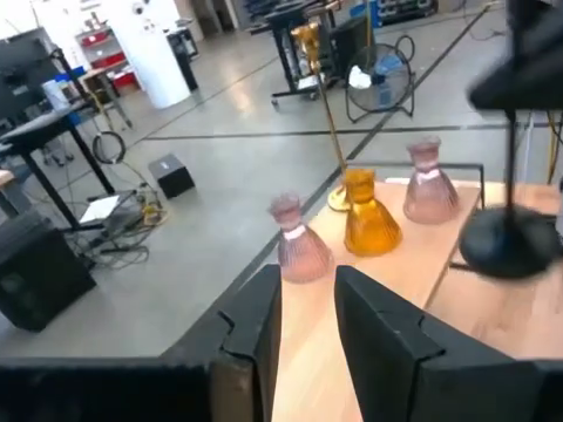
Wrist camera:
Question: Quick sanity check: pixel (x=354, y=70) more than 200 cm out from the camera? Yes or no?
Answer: Yes.

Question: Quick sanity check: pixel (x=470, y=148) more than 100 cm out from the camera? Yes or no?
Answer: Yes.

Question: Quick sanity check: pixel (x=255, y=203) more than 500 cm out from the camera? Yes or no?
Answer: No.

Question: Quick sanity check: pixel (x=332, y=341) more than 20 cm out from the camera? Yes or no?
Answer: Yes.

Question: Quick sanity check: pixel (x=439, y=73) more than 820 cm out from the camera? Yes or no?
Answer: No.

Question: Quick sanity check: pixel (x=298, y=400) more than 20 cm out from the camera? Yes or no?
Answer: Yes.

